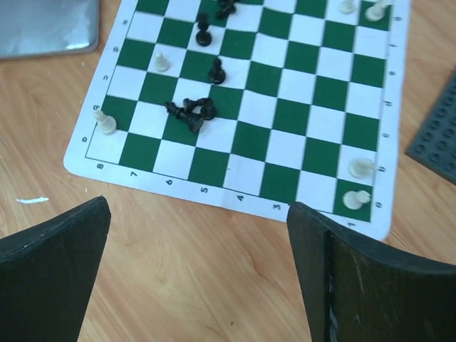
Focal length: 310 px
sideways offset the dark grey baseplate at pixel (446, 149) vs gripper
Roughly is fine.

Right: 10 inches.

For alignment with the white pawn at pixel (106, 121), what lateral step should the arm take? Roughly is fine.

Left: 4 inches.

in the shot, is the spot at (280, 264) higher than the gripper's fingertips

No.

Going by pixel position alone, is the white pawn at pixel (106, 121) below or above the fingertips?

Above.

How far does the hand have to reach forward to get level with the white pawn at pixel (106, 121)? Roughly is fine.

About 6 inches.

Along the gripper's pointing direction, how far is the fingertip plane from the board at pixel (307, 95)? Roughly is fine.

About 8 inches.

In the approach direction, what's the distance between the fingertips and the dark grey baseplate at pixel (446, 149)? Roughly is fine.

About 5 inches.

